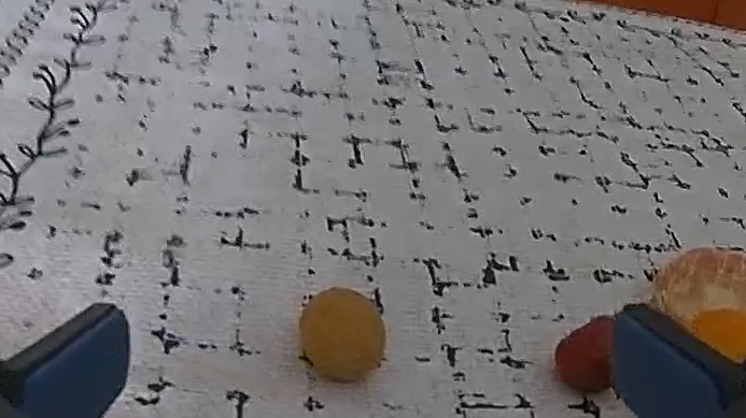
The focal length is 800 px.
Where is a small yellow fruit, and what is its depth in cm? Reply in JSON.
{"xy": [340, 332], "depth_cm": 22.5}
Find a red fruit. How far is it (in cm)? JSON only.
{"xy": [587, 354], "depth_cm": 23.7}
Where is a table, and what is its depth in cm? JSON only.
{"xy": [490, 94], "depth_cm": 40.7}
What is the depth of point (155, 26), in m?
0.41
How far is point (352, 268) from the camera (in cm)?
27.1
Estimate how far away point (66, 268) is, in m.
0.24
